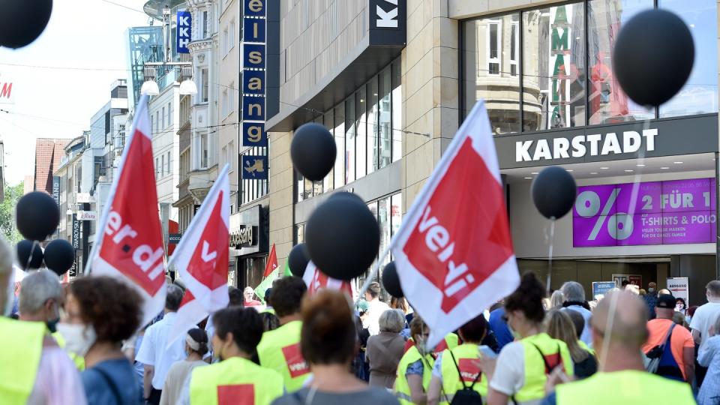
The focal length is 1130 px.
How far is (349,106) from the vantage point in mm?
31984

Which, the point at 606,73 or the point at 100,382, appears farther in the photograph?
the point at 606,73

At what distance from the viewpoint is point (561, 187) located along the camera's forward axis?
10328 mm

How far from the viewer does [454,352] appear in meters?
7.18

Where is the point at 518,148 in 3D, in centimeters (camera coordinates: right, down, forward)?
(325, -111, 2322)

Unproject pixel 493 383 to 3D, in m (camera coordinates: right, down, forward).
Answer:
(0.70, 0.95, 5.96)

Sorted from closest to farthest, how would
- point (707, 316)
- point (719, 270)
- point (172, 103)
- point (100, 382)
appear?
point (100, 382) → point (707, 316) → point (719, 270) → point (172, 103)

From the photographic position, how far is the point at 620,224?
24797 millimetres

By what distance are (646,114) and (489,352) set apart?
15773 mm

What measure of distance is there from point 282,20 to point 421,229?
31892 millimetres

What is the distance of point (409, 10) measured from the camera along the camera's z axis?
25469 millimetres

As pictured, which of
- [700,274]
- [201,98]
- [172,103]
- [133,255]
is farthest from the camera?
[172,103]

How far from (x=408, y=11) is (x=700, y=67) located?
7338mm

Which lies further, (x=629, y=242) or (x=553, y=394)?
(x=629, y=242)

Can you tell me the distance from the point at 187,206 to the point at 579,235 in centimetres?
4245

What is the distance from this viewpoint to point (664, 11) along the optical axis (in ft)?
23.2

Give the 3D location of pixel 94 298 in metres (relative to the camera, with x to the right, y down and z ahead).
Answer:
(-1.13, 0.41, 4.82)

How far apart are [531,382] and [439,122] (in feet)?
58.1

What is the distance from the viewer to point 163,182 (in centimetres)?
7725

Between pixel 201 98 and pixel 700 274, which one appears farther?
pixel 201 98

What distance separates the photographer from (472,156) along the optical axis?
6688 mm

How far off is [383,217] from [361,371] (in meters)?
16.8

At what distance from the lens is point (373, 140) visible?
96.8ft
